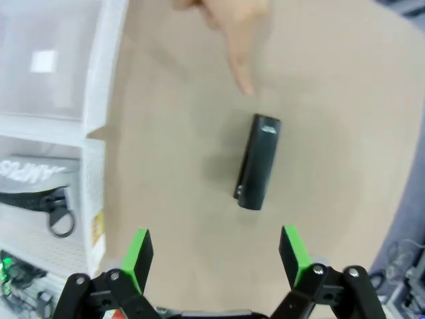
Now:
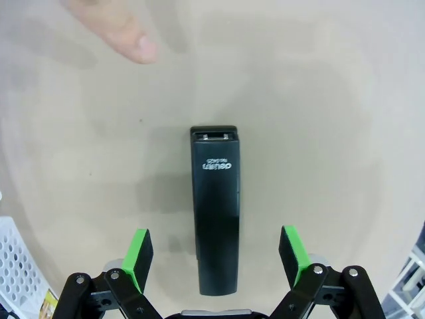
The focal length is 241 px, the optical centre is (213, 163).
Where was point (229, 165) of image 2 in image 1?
[274, 132]
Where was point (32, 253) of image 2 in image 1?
[105, 176]
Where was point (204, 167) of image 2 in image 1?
[262, 129]
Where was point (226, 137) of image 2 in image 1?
[274, 119]
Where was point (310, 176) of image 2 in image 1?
[311, 160]
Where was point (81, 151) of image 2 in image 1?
[186, 110]
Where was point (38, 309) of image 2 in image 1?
[94, 219]
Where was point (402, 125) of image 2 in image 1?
[374, 145]
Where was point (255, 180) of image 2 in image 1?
[281, 153]
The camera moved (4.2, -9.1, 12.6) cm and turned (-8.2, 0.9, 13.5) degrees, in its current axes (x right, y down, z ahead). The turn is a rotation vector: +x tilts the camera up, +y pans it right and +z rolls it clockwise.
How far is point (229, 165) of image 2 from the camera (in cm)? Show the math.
Same point in image 1: (274, 132)
Lens distortion: small
Without the rotation = (274, 132) rotated by (8.2, -0.9, -13.5) degrees = (259, 83)
Shift in y = 83 - 165 = -82 px
Pixels from centre = 83 - 163 = -80 px
Depth = (focal length * move down - pixels from centre * move ahead) / shift = (241 * (-9.1) - (-80) * 12.6) / (-82) = (-2193.1 - (-1008)) / (-82) = -1185.1 / (-82) = 14.5 cm
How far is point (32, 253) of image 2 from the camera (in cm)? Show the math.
Same point in image 1: (105, 176)
Lens distortion: too large to triangulate
Depth: about 20.2 cm
